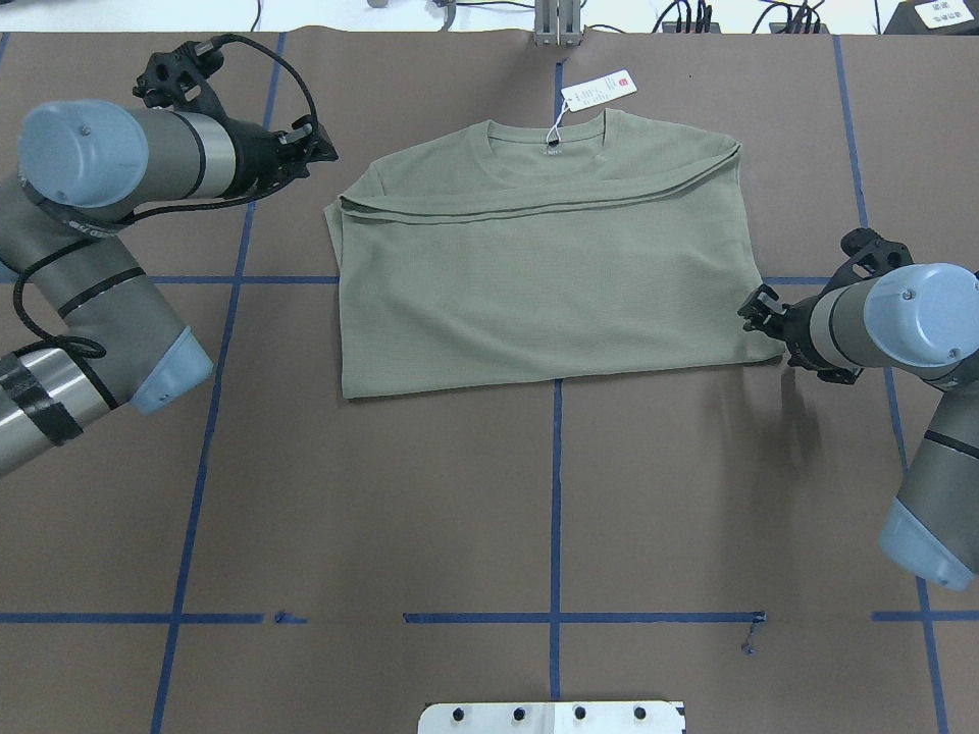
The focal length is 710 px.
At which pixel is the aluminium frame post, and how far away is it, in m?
(557, 22), 0.992 m
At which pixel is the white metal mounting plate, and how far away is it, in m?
(611, 717), 0.709 m
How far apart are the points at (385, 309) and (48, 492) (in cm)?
42.1
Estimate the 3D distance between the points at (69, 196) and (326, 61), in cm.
58.3
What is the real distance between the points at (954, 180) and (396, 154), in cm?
75.1
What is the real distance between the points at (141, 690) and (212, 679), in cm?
7.3
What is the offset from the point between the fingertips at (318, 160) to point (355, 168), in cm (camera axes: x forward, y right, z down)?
12.7, 0.4, -2.6
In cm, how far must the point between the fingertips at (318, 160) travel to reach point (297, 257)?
13.6
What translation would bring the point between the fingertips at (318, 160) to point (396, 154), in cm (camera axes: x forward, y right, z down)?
13.1, 5.7, -4.6
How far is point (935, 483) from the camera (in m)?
0.565
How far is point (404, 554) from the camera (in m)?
0.781
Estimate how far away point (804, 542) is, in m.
0.789
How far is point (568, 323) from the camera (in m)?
0.862
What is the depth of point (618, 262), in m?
0.886
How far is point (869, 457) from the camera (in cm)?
82.1
